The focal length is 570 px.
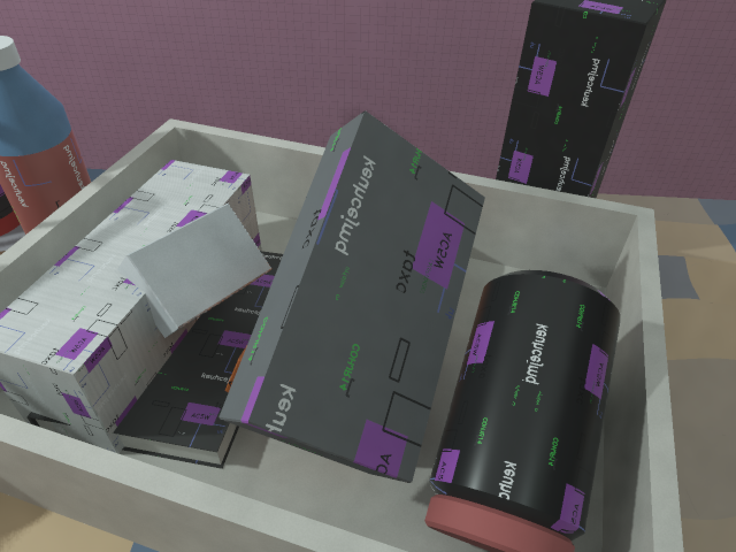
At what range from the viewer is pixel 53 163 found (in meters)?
0.41

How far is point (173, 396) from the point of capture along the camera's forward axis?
0.35m

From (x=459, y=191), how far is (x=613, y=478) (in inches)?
7.15

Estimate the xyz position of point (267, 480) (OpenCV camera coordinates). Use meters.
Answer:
(-0.058, 0.118, 0.328)

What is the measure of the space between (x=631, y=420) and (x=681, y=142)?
701 mm

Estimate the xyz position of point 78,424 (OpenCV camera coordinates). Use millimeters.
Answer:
(-167, 86, 326)

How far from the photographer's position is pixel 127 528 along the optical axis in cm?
29.1

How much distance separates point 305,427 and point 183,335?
16.3cm

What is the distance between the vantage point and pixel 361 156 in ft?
0.96

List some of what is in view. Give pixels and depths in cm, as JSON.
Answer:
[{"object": "box", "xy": [360, 306], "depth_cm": 27.7}, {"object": "jar", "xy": [527, 415], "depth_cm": 25.8}]

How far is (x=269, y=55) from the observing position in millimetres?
800

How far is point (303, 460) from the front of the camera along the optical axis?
1.106 feet

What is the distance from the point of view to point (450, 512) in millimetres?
256

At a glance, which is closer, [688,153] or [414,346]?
[414,346]

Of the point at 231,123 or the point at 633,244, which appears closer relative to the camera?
the point at 633,244

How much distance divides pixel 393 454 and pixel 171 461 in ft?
0.47

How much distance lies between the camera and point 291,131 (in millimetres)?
879

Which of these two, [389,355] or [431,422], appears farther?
[431,422]
